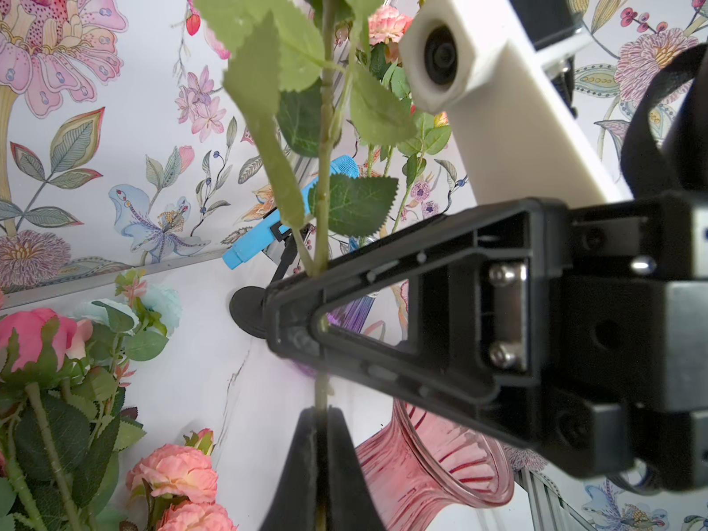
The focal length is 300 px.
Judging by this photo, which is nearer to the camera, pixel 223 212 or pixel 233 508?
pixel 233 508

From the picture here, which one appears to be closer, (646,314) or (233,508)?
(646,314)

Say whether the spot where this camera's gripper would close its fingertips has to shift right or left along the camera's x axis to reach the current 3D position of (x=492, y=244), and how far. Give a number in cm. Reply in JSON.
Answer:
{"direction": "right", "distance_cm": 4.9}

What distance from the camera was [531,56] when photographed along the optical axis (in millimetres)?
93

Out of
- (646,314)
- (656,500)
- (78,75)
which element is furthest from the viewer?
(656,500)

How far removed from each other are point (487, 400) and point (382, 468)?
0.191 meters

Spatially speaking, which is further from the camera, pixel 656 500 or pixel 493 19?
pixel 656 500

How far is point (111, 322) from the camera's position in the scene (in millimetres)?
289

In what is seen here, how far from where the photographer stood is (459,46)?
0.316 ft

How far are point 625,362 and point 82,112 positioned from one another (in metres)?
0.445

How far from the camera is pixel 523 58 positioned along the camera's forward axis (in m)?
0.093

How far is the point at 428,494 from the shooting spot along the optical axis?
217 mm

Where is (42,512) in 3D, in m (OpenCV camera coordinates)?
(-0.213, 0.158, 0.185)

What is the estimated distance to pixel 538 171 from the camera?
0.341ft

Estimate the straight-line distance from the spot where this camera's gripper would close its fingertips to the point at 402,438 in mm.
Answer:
139

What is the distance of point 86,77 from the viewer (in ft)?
0.893

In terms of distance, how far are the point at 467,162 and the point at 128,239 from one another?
0.495m

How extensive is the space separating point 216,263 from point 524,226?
1.892 feet

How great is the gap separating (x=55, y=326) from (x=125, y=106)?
240mm

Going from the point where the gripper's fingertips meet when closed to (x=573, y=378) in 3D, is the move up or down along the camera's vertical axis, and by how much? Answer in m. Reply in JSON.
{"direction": "up", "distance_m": 0.020}

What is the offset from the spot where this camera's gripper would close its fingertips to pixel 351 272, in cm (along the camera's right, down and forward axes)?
(0.9, -4.7, -1.0)

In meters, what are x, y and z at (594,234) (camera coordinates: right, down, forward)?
(0.066, -0.008, 0.089)

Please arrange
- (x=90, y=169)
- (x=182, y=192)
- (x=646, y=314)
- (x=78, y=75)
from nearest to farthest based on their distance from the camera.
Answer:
(x=646, y=314) → (x=78, y=75) → (x=90, y=169) → (x=182, y=192)

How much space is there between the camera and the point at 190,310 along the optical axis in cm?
44.2

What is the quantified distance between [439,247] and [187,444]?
0.333 meters

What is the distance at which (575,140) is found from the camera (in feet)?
0.311

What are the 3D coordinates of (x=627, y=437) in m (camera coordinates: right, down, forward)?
(0.063, 0.038, 0.078)
